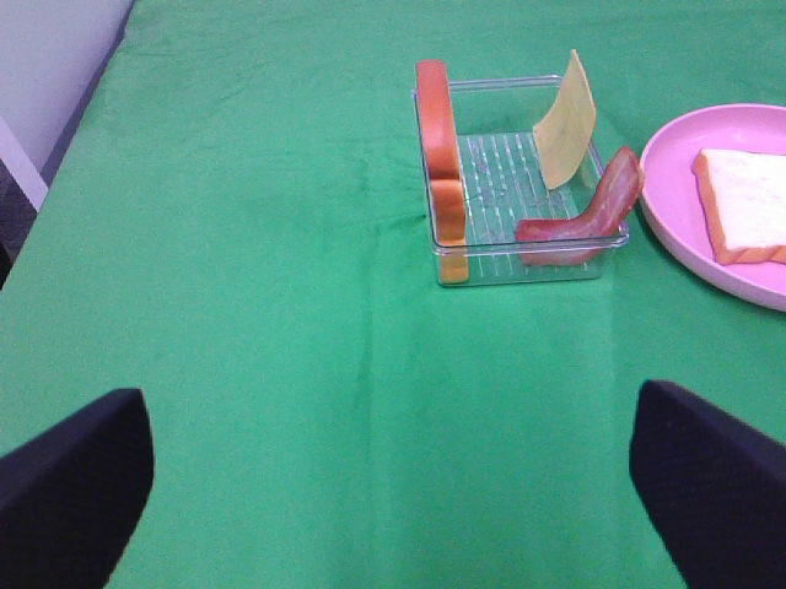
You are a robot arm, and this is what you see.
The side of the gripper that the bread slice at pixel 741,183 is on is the right.
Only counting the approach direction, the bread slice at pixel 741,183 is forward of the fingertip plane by 347 mm.
